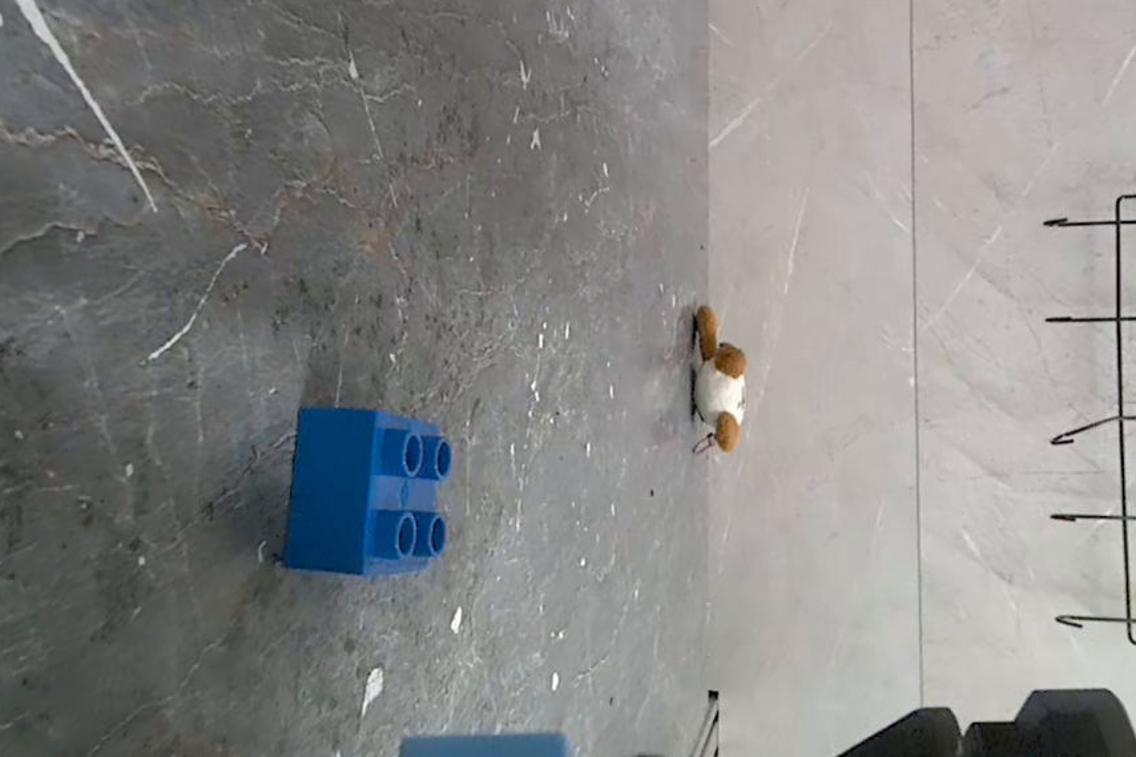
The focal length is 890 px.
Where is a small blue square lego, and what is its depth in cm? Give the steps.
Location: (366, 460)
Endpoints: (292, 485), (438, 500)
Size in the image = sqrt((438 - 292)^2 + (500 - 485)^2) = 147 px
Real size ≈ 3.3 cm
Distance = focal length * real size / size in the image = 890 * 3.3 / 147 = 20.0 cm
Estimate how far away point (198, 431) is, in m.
0.16
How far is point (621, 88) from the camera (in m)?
0.48
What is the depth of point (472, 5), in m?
0.28
